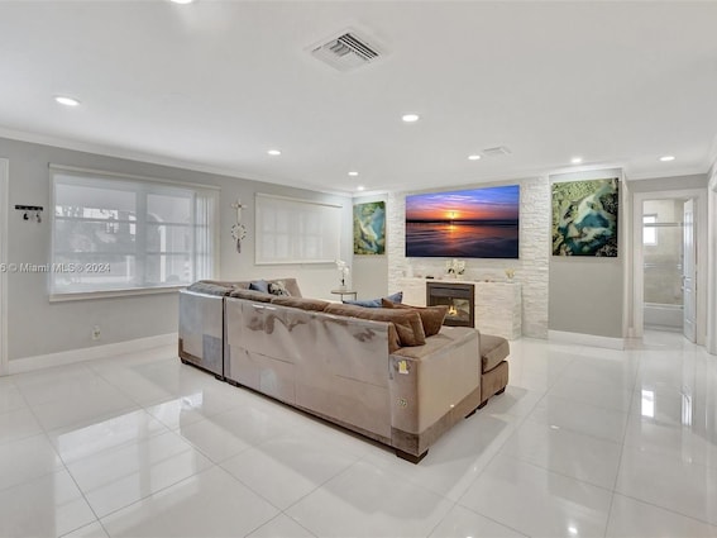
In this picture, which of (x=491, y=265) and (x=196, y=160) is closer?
(x=196, y=160)

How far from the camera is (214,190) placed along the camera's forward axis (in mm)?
5647

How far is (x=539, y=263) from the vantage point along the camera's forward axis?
19.2 feet

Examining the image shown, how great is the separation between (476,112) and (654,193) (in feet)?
13.6

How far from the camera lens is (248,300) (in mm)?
3559

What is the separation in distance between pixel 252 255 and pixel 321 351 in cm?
378

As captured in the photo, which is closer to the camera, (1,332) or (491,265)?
(1,332)

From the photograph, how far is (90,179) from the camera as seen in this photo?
4.47 m

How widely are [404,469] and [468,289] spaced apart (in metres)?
4.15

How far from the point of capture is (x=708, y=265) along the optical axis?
5297mm

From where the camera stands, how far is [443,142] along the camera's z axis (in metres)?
4.22

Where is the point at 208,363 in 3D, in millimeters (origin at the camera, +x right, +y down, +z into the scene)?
(-1574, 989, 4015)

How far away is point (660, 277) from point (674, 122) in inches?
191

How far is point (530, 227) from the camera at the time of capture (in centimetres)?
596

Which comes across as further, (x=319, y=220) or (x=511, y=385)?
(x=319, y=220)

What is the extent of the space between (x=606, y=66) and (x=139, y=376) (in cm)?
474

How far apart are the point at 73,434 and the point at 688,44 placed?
466cm

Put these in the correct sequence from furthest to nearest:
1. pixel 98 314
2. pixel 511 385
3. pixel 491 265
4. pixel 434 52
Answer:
1. pixel 491 265
2. pixel 98 314
3. pixel 511 385
4. pixel 434 52

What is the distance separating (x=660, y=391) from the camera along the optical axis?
12.1 ft

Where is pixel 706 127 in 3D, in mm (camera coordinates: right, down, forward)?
(3263, -1331, 3686)

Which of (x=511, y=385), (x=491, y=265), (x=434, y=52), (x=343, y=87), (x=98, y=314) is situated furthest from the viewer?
(x=491, y=265)

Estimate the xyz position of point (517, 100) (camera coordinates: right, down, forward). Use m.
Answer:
(1.25, -1.32, 3.06)

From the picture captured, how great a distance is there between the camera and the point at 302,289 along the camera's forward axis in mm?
7141
